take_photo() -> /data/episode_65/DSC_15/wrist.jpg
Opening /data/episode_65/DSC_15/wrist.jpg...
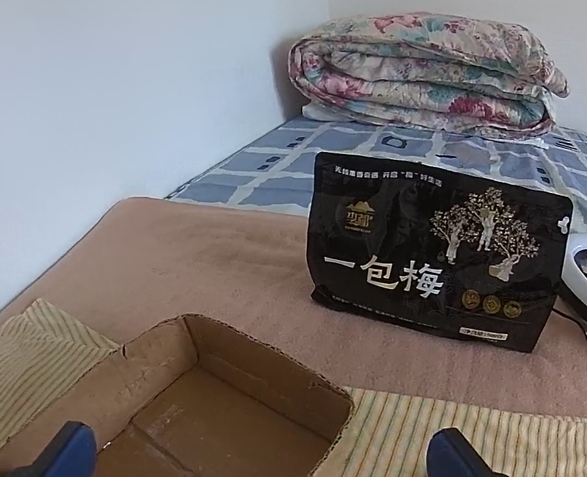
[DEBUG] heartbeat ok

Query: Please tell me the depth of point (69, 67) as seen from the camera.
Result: ~19.8 in.
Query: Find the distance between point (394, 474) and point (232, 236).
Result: ~14.6 in.
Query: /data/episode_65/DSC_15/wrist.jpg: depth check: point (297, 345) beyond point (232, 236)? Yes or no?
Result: No.
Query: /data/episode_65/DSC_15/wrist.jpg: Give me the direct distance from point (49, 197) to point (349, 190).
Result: ~17.0 in.
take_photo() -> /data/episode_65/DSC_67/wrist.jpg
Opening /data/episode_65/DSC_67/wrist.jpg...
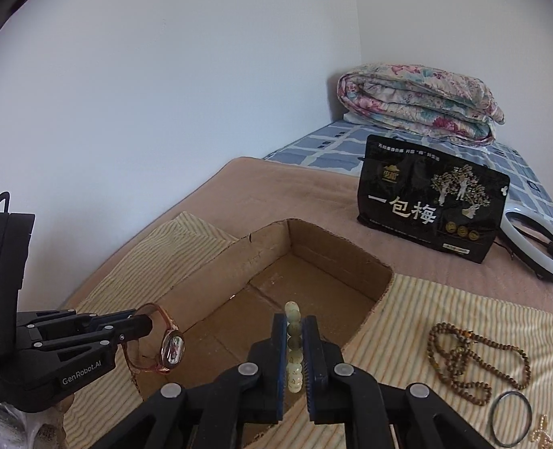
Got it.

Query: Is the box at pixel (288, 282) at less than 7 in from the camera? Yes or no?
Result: No.
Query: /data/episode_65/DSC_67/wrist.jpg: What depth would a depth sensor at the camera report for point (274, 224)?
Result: ~12.7 in.
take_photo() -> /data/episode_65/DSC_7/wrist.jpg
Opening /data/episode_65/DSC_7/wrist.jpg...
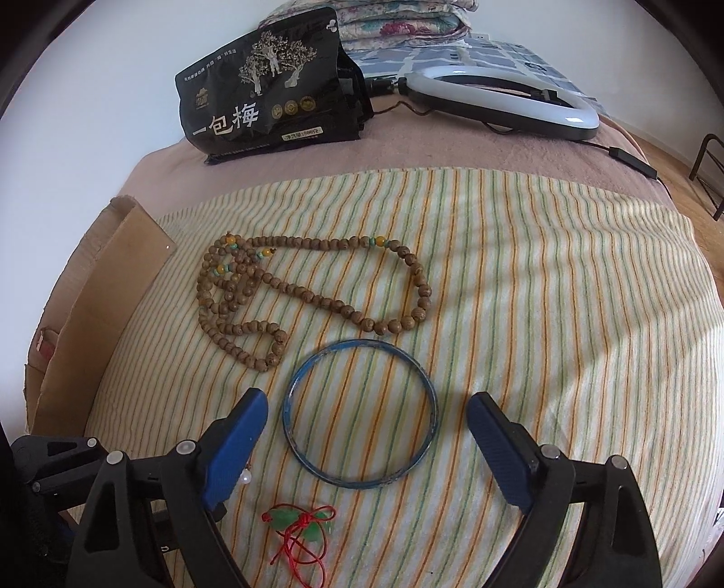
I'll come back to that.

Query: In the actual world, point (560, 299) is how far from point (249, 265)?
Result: ~7.3 in.
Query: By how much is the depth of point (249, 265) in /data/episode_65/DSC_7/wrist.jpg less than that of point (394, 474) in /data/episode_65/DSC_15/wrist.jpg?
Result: 2.5 in.
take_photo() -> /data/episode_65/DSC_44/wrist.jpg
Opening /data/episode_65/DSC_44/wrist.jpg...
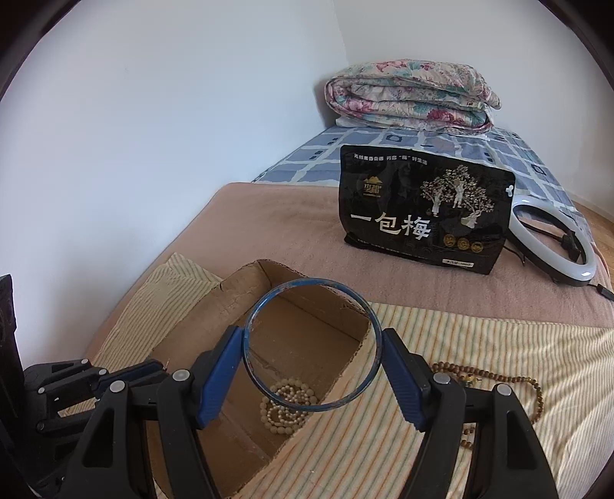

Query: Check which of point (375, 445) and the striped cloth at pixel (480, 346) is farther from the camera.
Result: The striped cloth at pixel (480, 346).
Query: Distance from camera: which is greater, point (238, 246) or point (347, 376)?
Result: Point (238, 246).
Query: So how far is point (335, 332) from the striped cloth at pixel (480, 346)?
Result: ~6.8 in.
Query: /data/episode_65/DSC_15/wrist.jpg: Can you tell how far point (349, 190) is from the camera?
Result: ~14.1 in.
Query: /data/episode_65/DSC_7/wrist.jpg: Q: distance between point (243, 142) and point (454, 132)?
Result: ~9.2 in.
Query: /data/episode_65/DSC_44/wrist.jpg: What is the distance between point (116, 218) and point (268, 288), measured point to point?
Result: ~14.4 in.
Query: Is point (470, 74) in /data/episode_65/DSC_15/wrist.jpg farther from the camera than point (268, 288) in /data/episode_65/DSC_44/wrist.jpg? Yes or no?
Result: Yes.
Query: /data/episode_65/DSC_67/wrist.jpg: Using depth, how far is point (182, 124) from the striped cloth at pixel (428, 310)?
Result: ~23.1 in.
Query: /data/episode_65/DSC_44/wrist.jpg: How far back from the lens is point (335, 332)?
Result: ~10.1 in.
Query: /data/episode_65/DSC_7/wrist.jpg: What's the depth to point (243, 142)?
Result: ~10.1 in.
